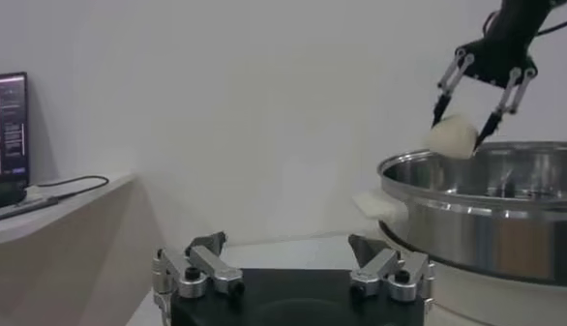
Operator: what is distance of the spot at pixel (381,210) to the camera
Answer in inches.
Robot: It's roughly 13.9 in from the lens.
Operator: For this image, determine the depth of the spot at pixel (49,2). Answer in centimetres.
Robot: 69.3 cm, roughly.
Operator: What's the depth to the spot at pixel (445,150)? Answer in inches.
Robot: Roughly 17.1 in.
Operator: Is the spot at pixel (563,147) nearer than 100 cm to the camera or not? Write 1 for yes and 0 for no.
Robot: 1
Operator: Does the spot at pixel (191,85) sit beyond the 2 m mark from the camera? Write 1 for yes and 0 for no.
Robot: 0
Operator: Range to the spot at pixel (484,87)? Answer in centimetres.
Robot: 69.5 cm.
